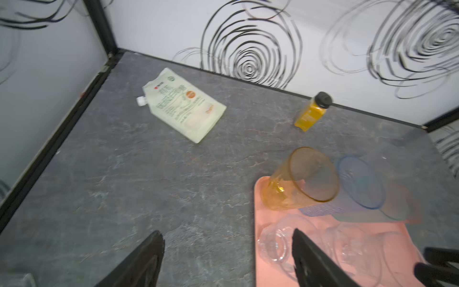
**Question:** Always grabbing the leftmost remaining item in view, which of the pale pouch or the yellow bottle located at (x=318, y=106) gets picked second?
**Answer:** the yellow bottle

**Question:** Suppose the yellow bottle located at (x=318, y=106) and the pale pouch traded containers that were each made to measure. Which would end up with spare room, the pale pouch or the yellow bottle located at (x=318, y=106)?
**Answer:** the yellow bottle

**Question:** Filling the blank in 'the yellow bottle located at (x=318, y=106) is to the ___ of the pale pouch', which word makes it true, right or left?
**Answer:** right

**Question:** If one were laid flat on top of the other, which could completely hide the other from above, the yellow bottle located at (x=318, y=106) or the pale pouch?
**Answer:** the pale pouch

